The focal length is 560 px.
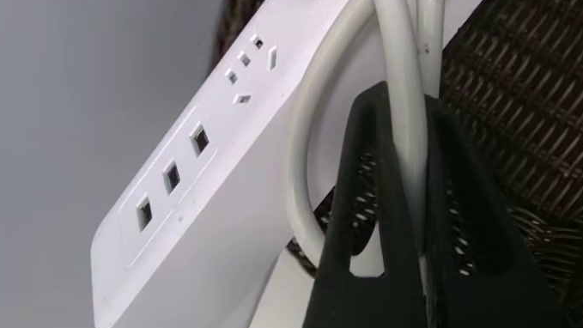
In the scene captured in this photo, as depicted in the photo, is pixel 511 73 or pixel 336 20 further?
pixel 511 73

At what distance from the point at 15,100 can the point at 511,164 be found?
8.27 inches

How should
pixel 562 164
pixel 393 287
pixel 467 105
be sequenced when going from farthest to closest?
pixel 467 105, pixel 562 164, pixel 393 287

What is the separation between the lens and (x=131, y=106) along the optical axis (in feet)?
0.812

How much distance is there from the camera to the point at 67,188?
25.4cm

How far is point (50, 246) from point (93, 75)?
0.090m

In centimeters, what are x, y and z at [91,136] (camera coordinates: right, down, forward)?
(-8.3, -1.2, 24.5)

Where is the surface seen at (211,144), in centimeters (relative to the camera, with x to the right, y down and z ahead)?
(-2.4, -0.6, 17.7)

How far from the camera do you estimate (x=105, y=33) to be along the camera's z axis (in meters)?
0.219

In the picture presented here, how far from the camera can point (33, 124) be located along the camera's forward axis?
22.5 centimetres

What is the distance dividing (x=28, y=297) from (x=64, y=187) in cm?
6.4

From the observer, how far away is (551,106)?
0.777ft

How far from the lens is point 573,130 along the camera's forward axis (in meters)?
0.231

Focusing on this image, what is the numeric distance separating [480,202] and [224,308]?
0.115 metres

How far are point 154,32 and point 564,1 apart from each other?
6.93 inches

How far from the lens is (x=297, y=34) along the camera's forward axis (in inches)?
6.42

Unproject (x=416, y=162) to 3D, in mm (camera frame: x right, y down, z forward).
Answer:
(29, 0, 124)

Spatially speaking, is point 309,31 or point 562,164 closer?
point 309,31

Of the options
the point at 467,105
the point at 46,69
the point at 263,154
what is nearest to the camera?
the point at 263,154

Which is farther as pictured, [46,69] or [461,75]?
[461,75]

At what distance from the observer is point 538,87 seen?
0.240m

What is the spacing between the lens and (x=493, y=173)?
0.262 m

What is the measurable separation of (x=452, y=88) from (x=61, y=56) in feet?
0.577
